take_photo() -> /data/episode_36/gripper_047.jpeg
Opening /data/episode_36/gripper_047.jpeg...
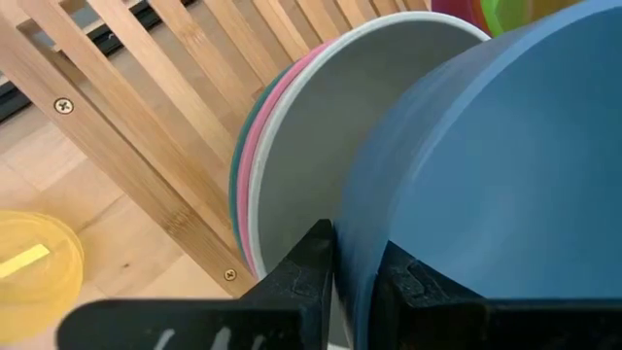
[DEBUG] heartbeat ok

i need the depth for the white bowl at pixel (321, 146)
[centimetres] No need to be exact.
17 cm

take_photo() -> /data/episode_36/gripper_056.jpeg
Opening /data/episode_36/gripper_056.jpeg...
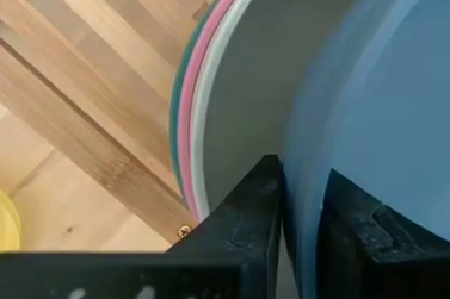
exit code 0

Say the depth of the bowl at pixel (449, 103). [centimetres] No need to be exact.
14 cm

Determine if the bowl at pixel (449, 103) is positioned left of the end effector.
nope

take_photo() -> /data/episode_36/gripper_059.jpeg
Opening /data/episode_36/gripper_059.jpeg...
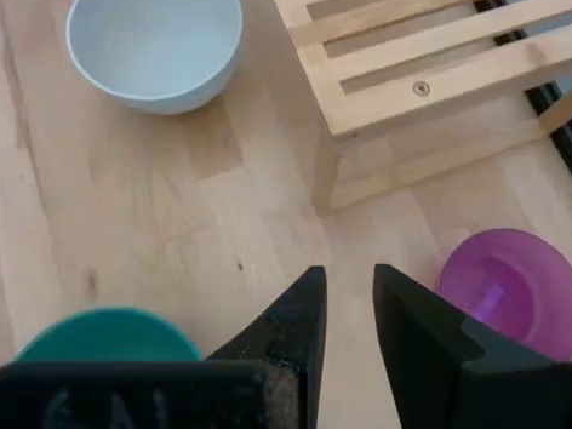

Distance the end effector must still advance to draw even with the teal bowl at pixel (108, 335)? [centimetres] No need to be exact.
16 cm

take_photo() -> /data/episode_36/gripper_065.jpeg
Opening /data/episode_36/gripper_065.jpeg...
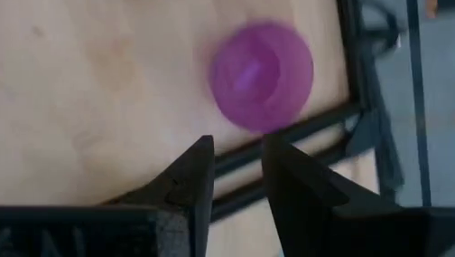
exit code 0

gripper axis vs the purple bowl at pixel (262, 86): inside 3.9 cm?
nope

